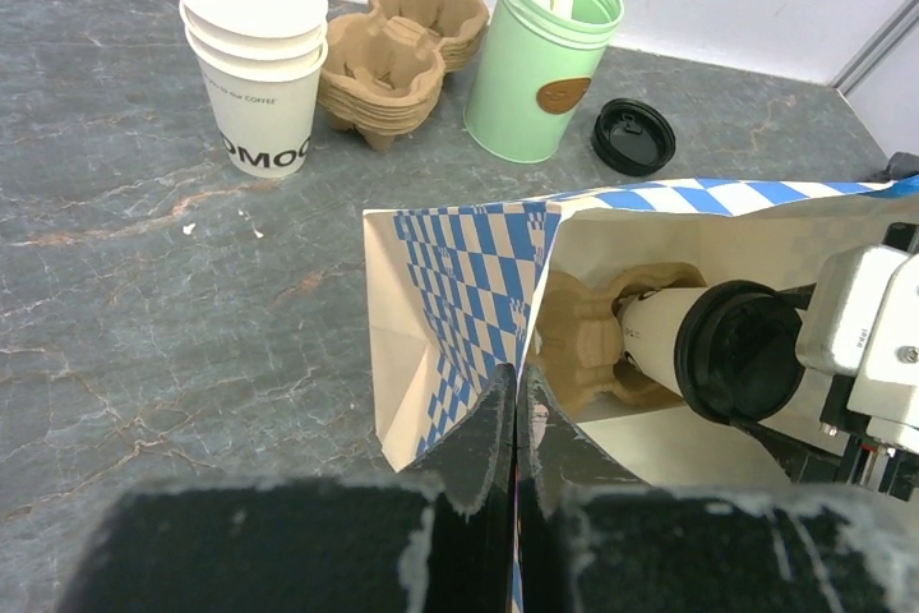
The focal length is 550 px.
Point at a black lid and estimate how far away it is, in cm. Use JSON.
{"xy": [633, 141], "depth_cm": 60.9}
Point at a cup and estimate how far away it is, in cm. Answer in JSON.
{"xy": [262, 98], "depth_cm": 37.6}
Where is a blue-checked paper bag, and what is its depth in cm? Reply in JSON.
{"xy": [461, 261], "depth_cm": 18.2}
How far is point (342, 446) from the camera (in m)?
0.364
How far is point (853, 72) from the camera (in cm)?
90.5
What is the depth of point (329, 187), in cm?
46.8
